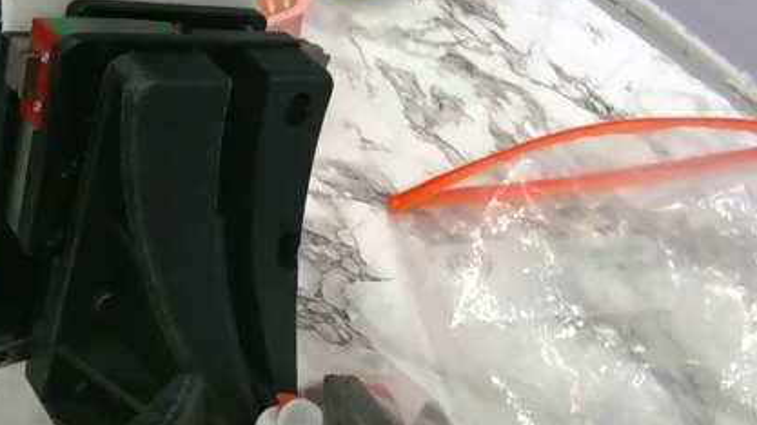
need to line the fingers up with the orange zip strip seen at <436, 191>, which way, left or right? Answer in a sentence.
To line up with the orange zip strip seen at <436, 191>, the gripper must shift right.
